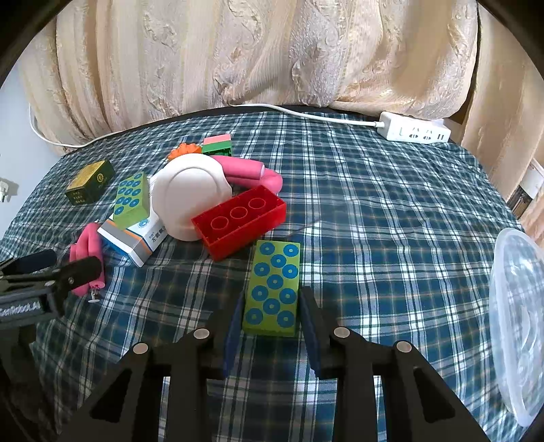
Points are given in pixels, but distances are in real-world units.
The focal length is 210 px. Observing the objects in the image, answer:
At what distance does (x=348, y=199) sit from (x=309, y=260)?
0.265 feet

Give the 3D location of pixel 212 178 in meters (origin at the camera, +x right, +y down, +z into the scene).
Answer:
(-0.046, -0.046, 0.149)

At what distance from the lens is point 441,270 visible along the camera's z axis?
0.441 feet

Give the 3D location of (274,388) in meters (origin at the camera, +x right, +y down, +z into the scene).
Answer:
(0.001, 0.083, 0.095)

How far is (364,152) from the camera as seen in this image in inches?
9.76

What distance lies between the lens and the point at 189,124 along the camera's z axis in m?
0.33

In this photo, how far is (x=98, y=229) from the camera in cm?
15.3

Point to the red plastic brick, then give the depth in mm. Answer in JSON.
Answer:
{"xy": [240, 219], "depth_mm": 143}

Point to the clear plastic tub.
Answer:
(519, 303)

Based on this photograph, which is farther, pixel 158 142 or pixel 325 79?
pixel 158 142

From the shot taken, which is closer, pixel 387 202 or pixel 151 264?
pixel 151 264

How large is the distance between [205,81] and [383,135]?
354mm

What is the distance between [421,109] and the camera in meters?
0.23

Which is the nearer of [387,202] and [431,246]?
[431,246]

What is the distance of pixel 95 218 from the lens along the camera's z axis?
185mm

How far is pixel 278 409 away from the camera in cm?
8.7

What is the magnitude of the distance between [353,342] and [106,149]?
534 millimetres

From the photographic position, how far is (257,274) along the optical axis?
4.82 inches

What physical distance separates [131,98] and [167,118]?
11.7 centimetres

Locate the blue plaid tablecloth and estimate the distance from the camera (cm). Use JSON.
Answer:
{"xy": [374, 211], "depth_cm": 17.7}
